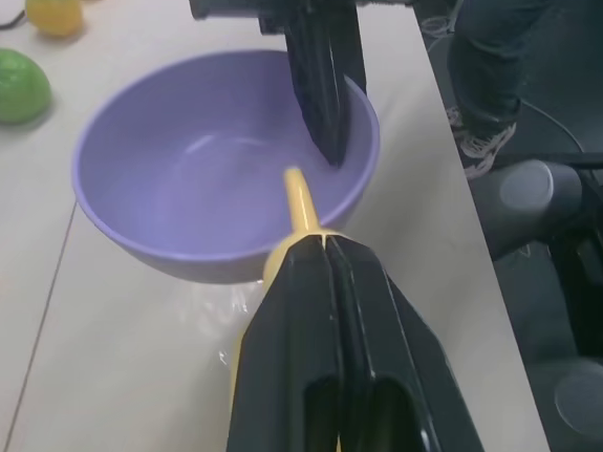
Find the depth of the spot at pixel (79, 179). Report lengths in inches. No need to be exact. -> Approx. 7 in.
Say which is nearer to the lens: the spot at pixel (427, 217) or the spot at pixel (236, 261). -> The spot at pixel (236, 261).
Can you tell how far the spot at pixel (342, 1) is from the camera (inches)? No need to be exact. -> Approx. 8 in.
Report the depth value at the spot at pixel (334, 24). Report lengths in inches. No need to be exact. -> Approx. 8 in.
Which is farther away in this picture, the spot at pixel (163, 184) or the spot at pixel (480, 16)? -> The spot at pixel (480, 16).
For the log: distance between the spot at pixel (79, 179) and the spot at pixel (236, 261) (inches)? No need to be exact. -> Approx. 3 in.
